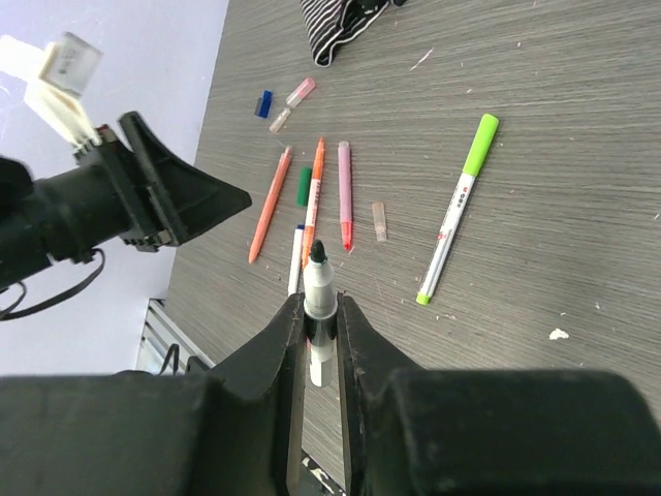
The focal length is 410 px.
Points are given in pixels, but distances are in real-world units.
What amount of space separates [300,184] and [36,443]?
1.339 feet

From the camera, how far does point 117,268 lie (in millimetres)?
685

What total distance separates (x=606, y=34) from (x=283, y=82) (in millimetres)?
344

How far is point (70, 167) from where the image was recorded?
603 millimetres

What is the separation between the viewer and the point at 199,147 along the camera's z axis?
2.143ft

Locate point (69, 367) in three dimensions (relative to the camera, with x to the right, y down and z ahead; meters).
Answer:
(-0.432, 0.194, 0.679)

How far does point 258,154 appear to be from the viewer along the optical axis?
0.52 metres

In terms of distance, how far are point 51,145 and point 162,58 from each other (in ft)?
0.71

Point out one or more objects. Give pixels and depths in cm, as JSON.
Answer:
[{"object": "green cap", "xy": [482, 143], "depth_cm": 27.7}]

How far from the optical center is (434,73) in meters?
0.33

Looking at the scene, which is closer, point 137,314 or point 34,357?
point 34,357

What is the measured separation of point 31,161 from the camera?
1.879 ft

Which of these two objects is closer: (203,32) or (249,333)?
(249,333)

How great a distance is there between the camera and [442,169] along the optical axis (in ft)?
1.02

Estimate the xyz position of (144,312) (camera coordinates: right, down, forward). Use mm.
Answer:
(-331, 109, 738)

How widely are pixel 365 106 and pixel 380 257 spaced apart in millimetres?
147

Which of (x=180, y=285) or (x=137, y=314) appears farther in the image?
(x=137, y=314)

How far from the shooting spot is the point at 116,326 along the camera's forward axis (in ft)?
2.34
